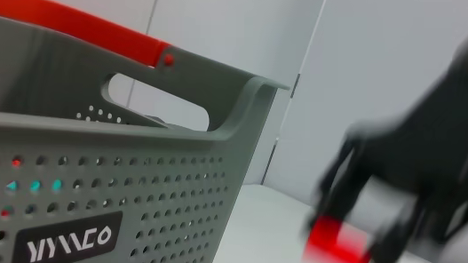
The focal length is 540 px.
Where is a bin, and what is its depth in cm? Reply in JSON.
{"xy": [94, 192], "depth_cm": 24.0}
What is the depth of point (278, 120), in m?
0.944
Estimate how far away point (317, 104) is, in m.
0.931
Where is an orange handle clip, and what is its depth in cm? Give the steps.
Position in the image: (67, 24)
Edges: (61, 32), (69, 6)
Size in the image = sqrt((69 - 61)^2 + (32 - 6)^2) = 27 px
Actual size ≈ 2.4 cm
Distance from the camera = focal length * actual size / size in the image = 540 * 2.4 / 27 = 48.0 cm
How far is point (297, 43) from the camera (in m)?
0.898
